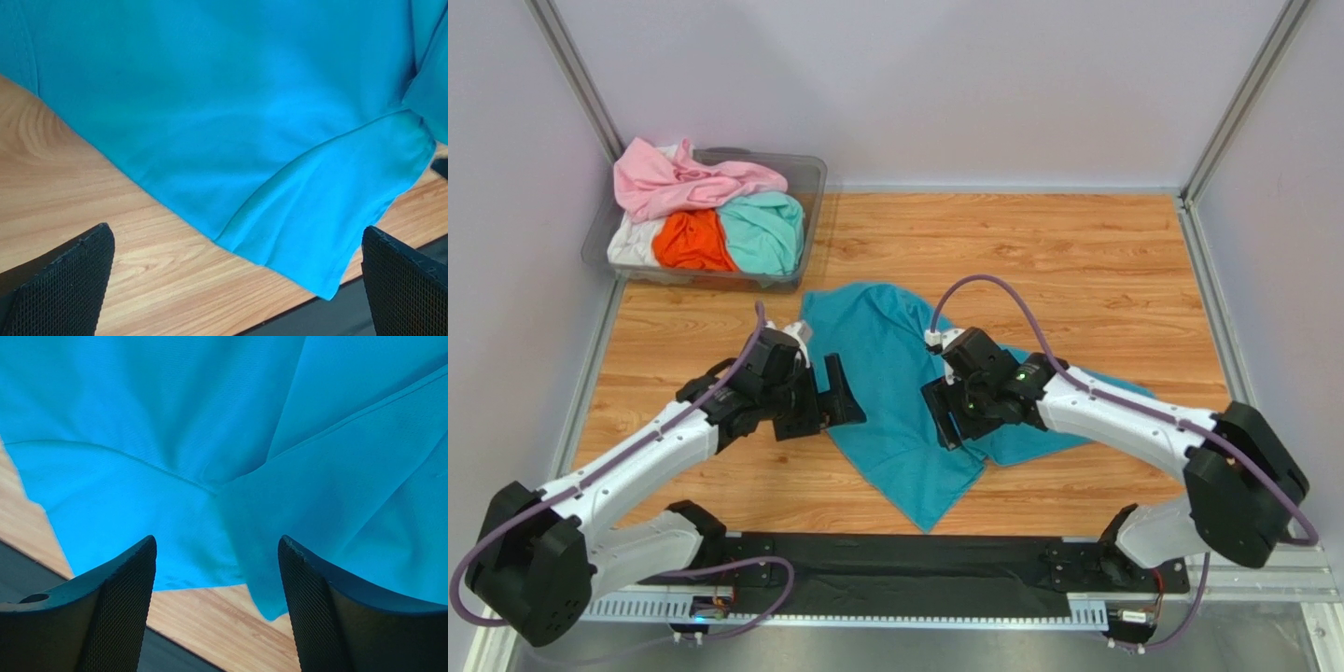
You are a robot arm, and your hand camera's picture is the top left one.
Of the spot at <204, 70> and the spot at <246, 316>, the one with the larger depth is the spot at <246, 316>.
The estimated distance from the spot at <204, 70> to the short sleeve near <326, 203> is 5.1 inches.
The short sleeve near <326, 203> is at a depth of 11.1 inches.
In the comparison between the spot at <102, 66> and the spot at <424, 1>, the closer to the camera is the spot at <102, 66>.
The spot at <70, 252> is at a depth of 4.5 inches.
